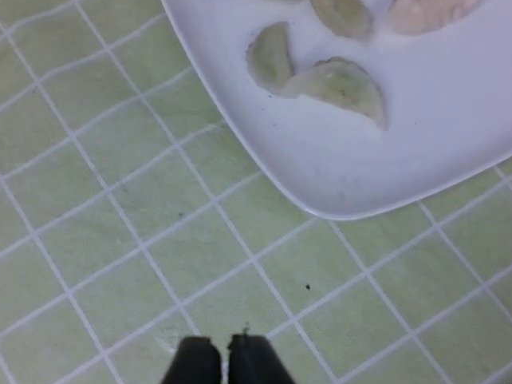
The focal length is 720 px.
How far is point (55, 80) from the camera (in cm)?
43.0
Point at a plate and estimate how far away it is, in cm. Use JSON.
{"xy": [493, 80], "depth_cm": 41.7}
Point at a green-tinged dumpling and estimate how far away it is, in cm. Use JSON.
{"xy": [336, 82], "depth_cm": 40.0}
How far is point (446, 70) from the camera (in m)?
0.42
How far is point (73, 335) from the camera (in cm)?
38.8
